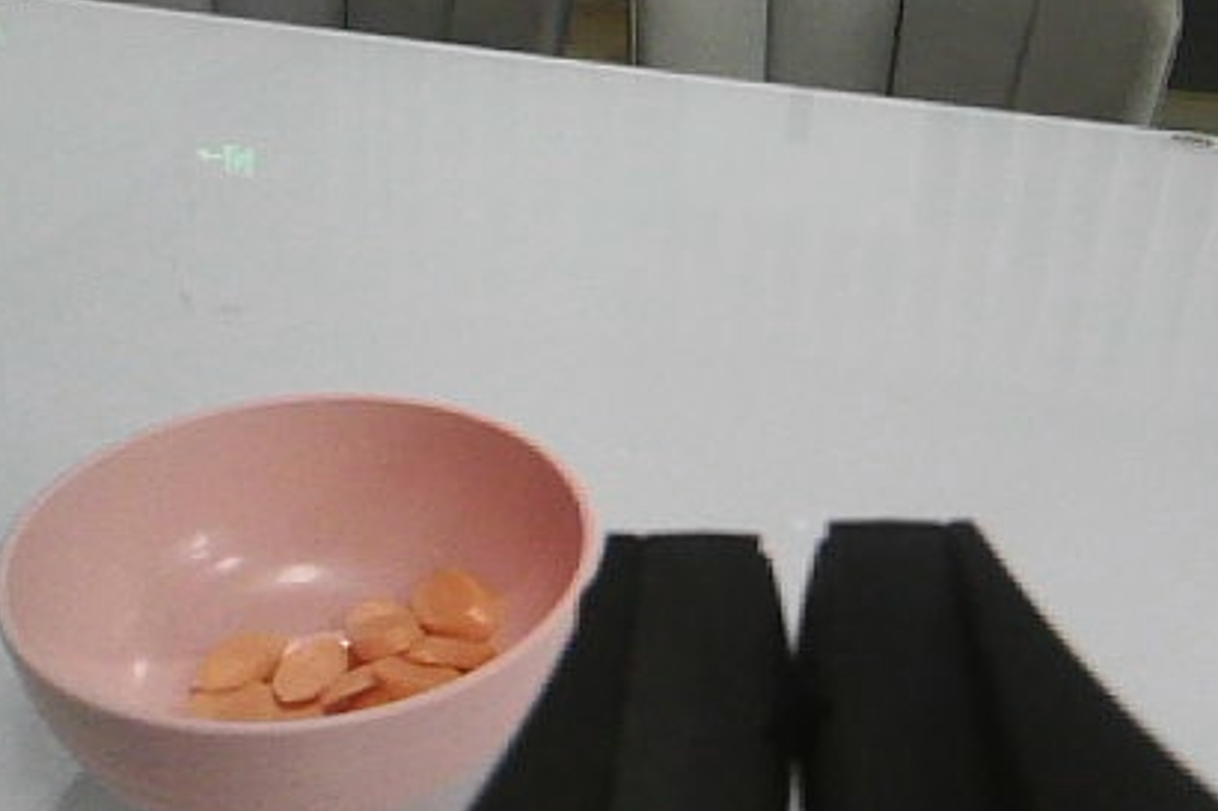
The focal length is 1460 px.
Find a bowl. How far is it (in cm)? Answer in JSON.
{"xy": [274, 512], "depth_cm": 40.6}
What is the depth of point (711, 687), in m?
0.098
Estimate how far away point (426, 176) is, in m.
0.724
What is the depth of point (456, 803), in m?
0.351
